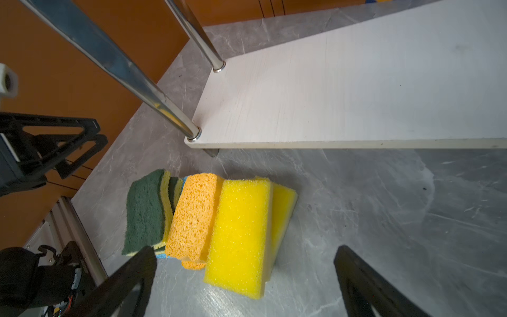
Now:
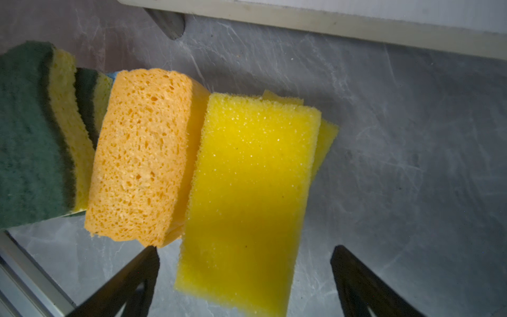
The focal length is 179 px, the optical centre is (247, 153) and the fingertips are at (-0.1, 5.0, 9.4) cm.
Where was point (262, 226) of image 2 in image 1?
[245, 239]
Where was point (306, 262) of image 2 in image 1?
[292, 288]
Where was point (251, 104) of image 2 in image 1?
[240, 182]
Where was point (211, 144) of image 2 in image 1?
[223, 202]
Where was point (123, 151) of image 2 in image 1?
[186, 211]
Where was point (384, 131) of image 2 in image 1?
[328, 190]
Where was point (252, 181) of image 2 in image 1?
[240, 217]
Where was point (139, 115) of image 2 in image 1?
[194, 194]
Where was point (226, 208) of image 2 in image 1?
[229, 232]
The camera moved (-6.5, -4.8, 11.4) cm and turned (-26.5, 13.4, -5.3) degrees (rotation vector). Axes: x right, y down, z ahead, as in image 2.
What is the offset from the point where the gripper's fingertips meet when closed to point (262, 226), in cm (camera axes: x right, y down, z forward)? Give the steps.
Same point in image 1: (245, 239)
Lens distortion: small
Without the rotation = (245, 239) rotated by (26.5, -13.4, 5.3) degrees = (200, 149)
Disparity in y = 149 - 226 = -77 px
Pixels from centre = 149 - 153 = -4 px
Depth = (focal length * move down - pixels from centre * move ahead) / disparity = (179 * (-4.8) - (-4) * 11.4) / (-77) = (-859.2 - (-45.6)) / (-77) = -813.6 / (-77) = 10.6 cm
Right of the camera: about 0.9 cm
Down from the camera: about 4.1 cm
Offset = (right, down, depth) - fingertips = (0.9, 4.1, 10.6) - (-0.1, 5.0, 9.4) = (1.0, -0.9, 1.2) cm
Between the fingers? maybe
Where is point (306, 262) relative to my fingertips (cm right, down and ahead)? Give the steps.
Same point in image 1: (292, 288)
Lens distortion: small
Without the rotation = (292, 288) rotated by (26.5, -13.4, 5.3) degrees = (238, 186)
Disparity in y = 186 - 262 = -76 px
Pixels from centre = 186 - 153 = 33 px
Depth = (focal length * move down - pixels from centre * move ahead) / disparity = (179 * (-4.8) - 33 * 11.4) / (-76) = (-859.2 - 376.2) / (-76) = -1235.4 / (-76) = 16.3 cm
Right of the camera: about 5.4 cm
Down from the camera: about 9.4 cm
Offset = (right, down, depth) - fingertips = (5.4, 9.4, 16.3) - (-0.1, 5.0, 9.4) = (5.5, 4.4, 6.9) cm
Between the fingers? no
